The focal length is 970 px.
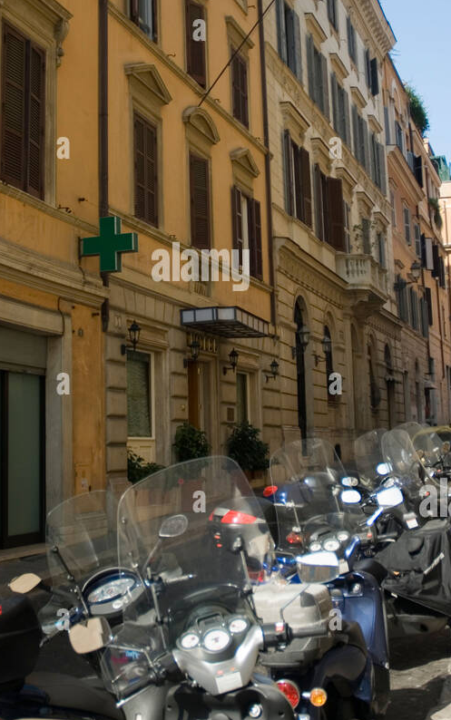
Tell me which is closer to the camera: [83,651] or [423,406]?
[83,651]

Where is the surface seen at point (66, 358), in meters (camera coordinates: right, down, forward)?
(-2.04, -0.02, 12.42)

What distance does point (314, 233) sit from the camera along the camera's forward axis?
25.3 m

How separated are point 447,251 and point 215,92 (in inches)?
1779

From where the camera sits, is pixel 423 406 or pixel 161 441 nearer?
pixel 161 441

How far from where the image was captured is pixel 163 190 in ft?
52.6

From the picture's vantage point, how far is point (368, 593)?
5.39 m

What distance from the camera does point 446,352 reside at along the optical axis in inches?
2199

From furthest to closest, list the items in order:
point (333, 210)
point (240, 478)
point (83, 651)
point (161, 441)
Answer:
point (333, 210) > point (161, 441) > point (240, 478) > point (83, 651)

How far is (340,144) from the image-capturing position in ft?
95.9

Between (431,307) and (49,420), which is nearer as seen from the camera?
(49,420)

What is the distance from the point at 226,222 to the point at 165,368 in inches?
181

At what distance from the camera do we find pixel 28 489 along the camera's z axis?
11.9 meters

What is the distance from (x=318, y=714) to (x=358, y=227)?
27693 mm

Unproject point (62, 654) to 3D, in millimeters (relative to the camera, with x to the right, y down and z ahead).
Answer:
(-1170, 2102, 7023)

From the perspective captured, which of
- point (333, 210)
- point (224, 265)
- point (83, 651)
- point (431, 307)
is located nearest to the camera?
point (83, 651)

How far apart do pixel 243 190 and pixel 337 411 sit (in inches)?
348

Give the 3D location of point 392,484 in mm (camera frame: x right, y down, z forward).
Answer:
(1404, 1045, 8262)

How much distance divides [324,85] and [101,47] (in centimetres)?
1555

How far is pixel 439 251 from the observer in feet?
181

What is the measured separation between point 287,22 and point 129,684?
23.1 metres

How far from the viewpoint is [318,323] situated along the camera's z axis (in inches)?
1006

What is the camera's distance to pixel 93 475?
42.6 ft
